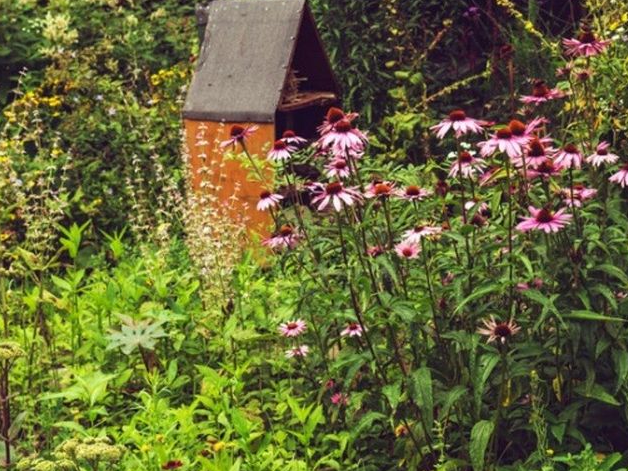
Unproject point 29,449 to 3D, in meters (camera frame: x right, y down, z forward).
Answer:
(-0.85, 0.64, 3.75)

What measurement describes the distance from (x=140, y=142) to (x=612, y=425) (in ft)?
11.9

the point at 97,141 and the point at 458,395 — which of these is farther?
the point at 97,141

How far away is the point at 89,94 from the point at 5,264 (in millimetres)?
1859

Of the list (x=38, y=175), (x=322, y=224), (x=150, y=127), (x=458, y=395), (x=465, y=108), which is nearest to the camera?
(x=458, y=395)

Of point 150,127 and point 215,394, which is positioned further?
point 150,127

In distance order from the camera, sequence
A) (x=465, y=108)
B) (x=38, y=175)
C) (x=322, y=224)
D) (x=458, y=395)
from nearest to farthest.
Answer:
(x=458, y=395), (x=322, y=224), (x=38, y=175), (x=465, y=108)

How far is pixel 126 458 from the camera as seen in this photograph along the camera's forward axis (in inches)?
148

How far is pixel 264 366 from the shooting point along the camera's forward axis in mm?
4301

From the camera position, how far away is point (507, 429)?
142 inches

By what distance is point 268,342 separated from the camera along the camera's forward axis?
4.45 m

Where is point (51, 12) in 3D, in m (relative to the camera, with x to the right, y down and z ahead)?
(-1.73, -1.47, 8.03)

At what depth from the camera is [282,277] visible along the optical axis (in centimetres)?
479

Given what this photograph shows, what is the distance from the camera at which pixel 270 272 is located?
502cm

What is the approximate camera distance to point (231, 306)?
4633 mm

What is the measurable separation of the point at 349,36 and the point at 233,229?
2.71m

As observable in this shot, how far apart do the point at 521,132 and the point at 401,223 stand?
647 mm

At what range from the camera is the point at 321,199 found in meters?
3.57

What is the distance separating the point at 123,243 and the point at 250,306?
1640 mm

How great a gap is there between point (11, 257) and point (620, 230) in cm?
278

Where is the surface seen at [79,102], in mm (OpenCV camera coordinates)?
(-1338, -759, 6996)

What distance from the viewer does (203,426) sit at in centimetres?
387

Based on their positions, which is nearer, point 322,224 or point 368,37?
point 322,224
